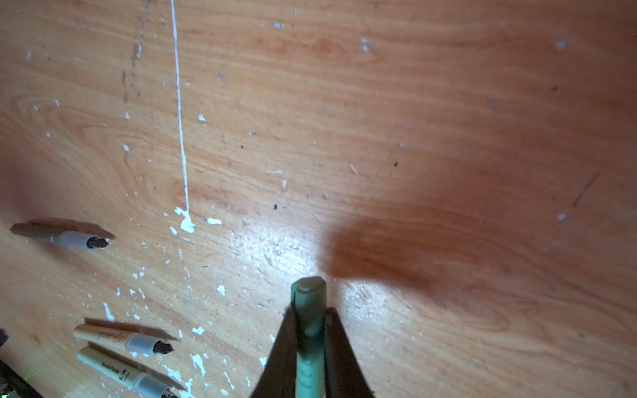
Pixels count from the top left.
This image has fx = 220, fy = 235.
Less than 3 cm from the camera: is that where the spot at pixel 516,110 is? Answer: nope
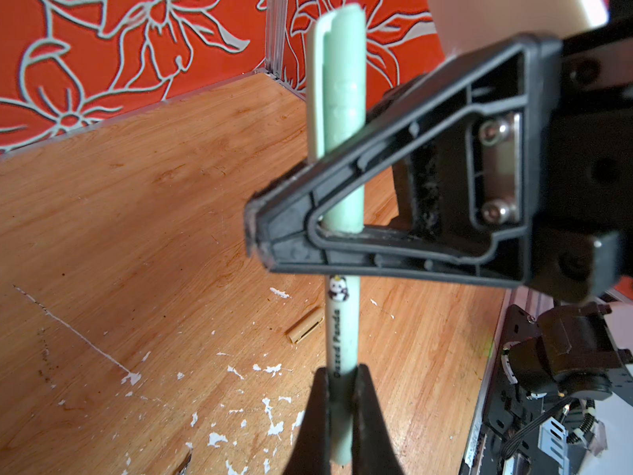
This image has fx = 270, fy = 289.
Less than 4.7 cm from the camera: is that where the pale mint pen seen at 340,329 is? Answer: nope
